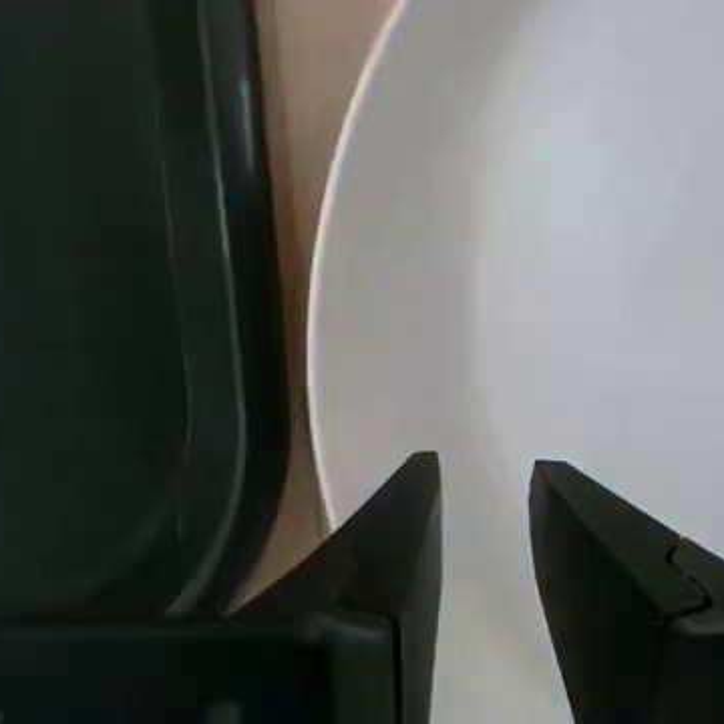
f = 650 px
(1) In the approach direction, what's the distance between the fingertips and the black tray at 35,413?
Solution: ~1.4 inches
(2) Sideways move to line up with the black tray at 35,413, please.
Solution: 3.9 inches to the left
